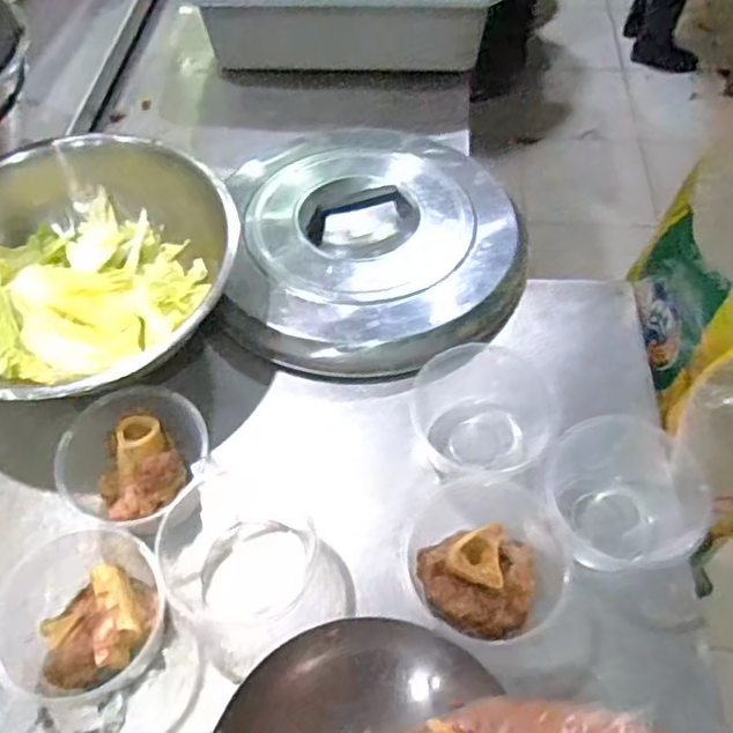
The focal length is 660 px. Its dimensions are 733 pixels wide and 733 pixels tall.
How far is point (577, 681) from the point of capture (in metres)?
0.59

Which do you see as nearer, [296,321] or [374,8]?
[296,321]

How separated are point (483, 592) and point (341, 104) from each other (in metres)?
0.86

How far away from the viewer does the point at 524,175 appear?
7.252ft

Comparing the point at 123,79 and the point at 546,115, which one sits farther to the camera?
the point at 546,115

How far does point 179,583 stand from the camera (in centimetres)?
66.2

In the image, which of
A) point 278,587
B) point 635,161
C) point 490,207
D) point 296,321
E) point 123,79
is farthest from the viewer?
point 635,161

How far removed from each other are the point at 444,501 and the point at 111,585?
335mm

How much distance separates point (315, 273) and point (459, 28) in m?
0.57

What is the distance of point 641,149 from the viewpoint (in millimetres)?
2100

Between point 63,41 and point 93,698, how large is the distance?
39.24 inches

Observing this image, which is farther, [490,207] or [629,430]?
[490,207]

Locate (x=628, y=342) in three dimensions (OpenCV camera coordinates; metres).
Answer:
(0.314, -0.028, 0.795)

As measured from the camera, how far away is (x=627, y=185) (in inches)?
82.48

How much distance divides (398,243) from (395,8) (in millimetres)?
523

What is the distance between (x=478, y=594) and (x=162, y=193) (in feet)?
1.88

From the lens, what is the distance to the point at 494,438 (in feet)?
2.39

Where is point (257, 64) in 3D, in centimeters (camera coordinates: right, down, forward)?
(-18.8, -51.9, 114.1)

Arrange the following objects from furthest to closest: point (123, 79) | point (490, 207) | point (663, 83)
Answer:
point (663, 83) > point (123, 79) > point (490, 207)

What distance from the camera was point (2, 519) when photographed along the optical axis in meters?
0.70

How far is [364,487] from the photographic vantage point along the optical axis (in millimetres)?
709

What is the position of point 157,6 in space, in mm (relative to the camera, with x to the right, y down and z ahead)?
(-362, -625, 1153)

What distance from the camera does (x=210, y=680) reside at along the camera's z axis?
2.031 feet
